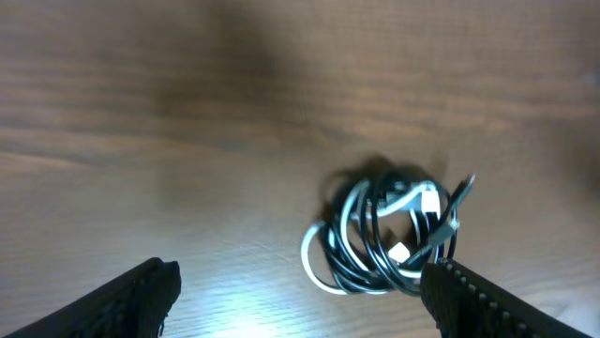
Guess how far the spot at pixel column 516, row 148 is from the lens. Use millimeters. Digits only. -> 298
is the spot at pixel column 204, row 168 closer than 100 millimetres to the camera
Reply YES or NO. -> NO
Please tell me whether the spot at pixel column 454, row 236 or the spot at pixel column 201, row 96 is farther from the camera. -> spot at pixel column 454, row 236
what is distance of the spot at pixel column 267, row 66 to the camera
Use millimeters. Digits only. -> 234
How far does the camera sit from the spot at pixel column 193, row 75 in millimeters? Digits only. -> 218
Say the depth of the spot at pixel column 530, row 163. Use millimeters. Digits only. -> 302
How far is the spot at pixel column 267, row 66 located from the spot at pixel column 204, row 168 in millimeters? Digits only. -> 91
